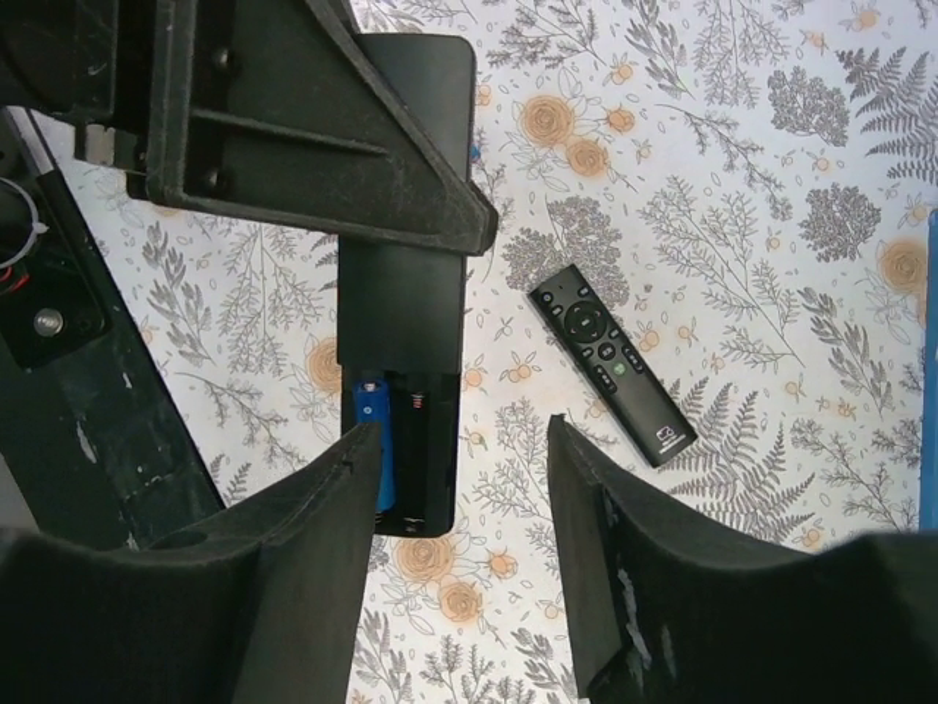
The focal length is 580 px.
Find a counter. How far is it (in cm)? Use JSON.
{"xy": [762, 176], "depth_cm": 42.7}
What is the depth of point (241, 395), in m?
0.409
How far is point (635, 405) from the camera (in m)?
0.399
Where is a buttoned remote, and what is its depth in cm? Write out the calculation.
Location: (611, 363)
Endpoints: (549, 278), (676, 453)
Apparent span = √((676 − 549)² + (453 − 278)²) = 216 px
True span ≈ 15.0 cm
Distance from the camera = focal length × true span / apparent span = 580 × 15.0 / 216 = 40.3 cm
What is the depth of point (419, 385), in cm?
17.4
